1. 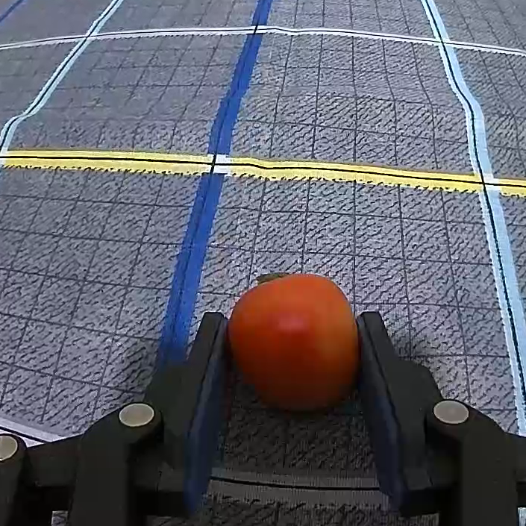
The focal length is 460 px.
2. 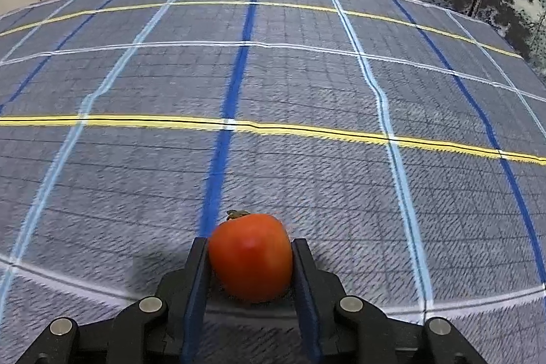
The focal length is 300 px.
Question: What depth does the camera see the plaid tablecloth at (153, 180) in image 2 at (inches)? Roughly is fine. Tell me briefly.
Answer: Estimated at 6 in.

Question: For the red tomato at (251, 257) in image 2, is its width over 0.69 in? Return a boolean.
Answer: True

